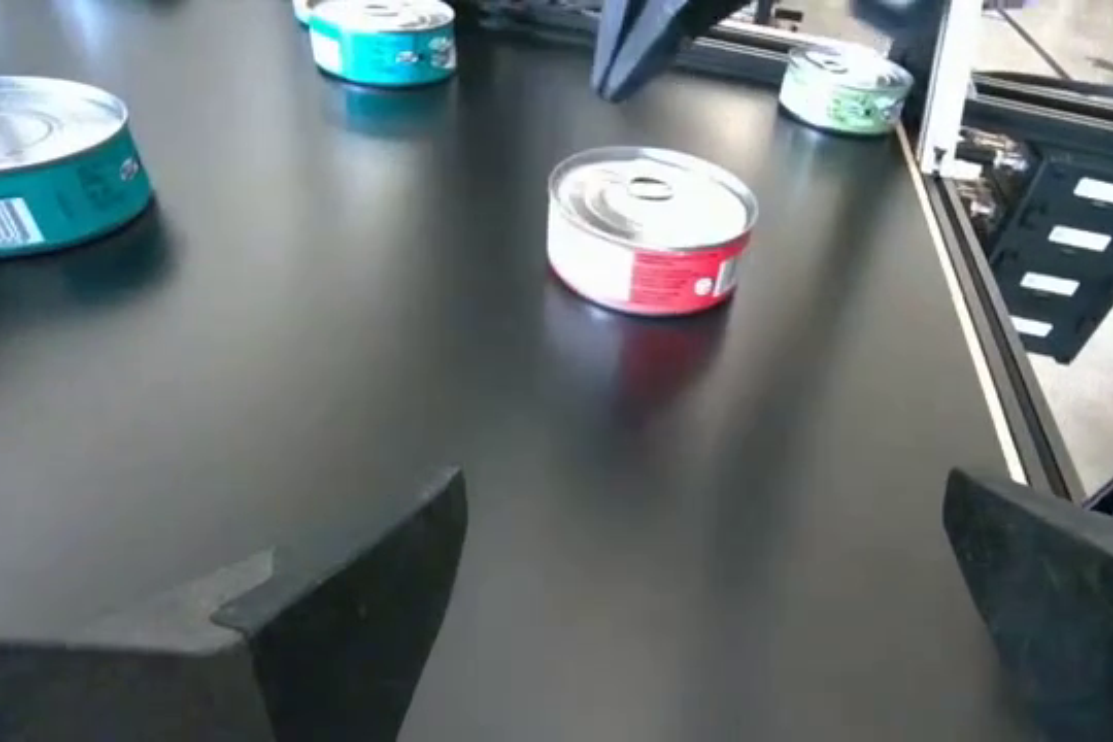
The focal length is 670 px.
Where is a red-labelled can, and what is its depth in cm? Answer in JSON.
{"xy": [652, 227], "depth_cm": 25.2}
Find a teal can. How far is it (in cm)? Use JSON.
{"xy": [44, 167], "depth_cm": 22.9}
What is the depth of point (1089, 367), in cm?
172.4
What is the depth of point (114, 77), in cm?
35.6
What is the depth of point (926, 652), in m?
0.172
